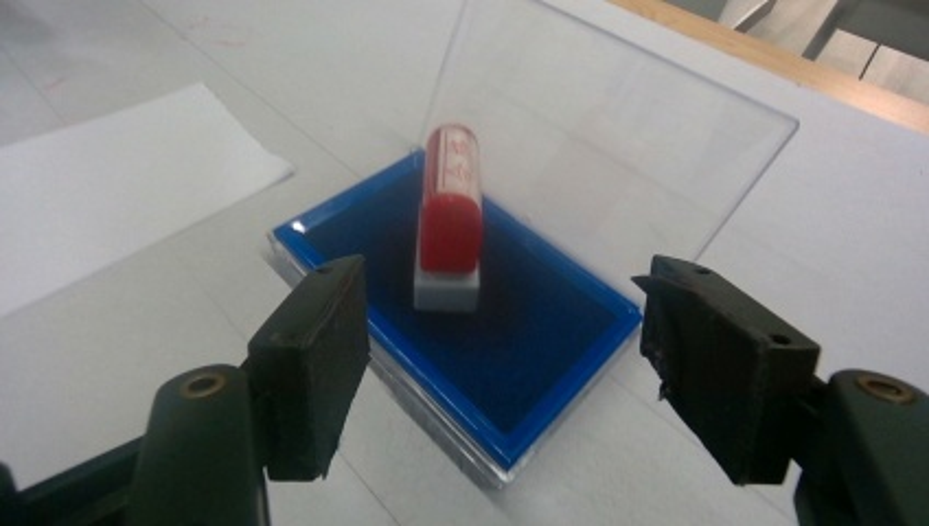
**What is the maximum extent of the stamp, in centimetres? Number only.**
6.6

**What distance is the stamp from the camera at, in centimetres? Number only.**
14.7

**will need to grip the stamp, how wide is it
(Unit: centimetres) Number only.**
2.0

